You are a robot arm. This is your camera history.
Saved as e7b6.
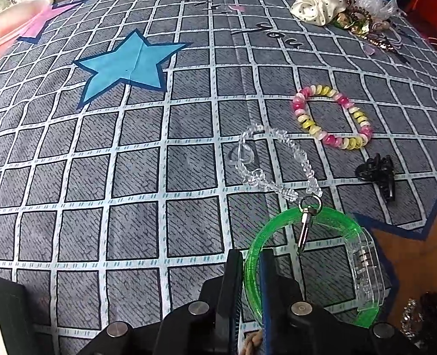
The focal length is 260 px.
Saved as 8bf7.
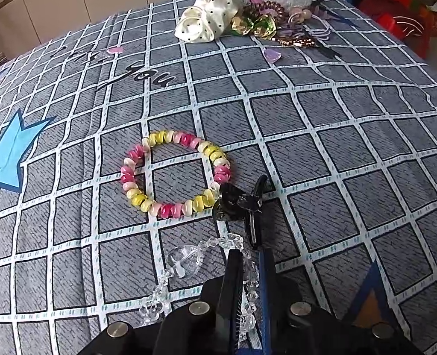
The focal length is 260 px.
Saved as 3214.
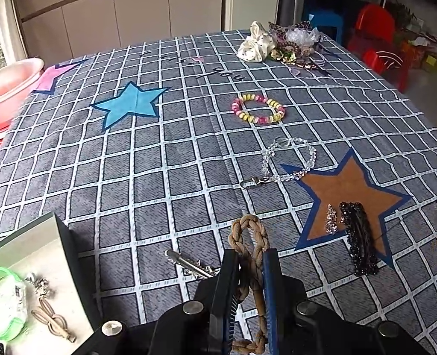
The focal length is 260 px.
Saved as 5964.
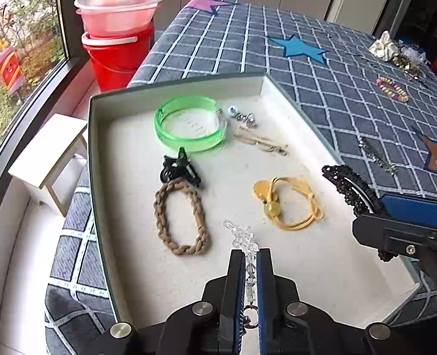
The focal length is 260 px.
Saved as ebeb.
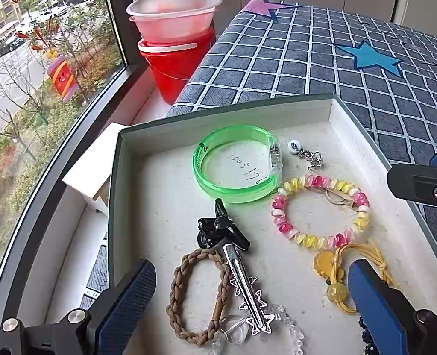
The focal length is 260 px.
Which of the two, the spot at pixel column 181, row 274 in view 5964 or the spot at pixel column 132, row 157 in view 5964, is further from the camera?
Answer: the spot at pixel column 132, row 157 in view 5964
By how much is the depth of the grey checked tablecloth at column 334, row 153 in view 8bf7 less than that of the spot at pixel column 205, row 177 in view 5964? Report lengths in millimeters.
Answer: 66 mm
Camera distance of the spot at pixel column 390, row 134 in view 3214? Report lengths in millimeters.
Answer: 335 mm
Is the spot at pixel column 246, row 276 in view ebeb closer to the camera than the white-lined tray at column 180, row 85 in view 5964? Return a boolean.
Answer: true
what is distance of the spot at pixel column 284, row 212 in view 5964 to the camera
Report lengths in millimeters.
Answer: 220 mm
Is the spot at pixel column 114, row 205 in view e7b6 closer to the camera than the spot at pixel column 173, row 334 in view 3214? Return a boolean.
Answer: false
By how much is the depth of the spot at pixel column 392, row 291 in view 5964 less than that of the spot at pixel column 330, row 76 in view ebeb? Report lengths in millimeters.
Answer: 135 mm
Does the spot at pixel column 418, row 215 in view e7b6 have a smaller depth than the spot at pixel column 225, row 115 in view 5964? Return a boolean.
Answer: true
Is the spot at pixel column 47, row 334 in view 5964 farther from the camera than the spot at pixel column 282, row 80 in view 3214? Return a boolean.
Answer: false
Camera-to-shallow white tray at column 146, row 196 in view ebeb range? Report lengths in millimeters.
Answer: 217 mm
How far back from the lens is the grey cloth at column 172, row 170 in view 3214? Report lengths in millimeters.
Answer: 291 mm
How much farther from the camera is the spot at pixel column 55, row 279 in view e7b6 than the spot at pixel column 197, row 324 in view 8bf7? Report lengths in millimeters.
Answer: 69 mm
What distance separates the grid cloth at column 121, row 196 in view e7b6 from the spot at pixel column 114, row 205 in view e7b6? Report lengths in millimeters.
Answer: 8 mm
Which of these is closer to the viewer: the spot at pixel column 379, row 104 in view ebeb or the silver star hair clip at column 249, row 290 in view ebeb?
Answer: the silver star hair clip at column 249, row 290 in view ebeb
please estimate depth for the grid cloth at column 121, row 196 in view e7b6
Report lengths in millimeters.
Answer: 170 mm
